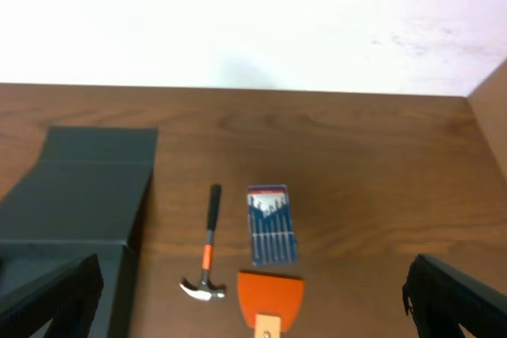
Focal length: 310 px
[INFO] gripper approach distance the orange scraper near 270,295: 26cm.
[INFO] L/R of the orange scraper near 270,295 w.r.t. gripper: Right.
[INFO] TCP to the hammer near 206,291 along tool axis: 25cm.
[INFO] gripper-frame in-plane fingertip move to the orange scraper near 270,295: Right by 4cm, down by 28cm.
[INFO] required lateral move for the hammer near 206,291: Left.
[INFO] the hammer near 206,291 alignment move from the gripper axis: Left by 6cm, down by 27cm.
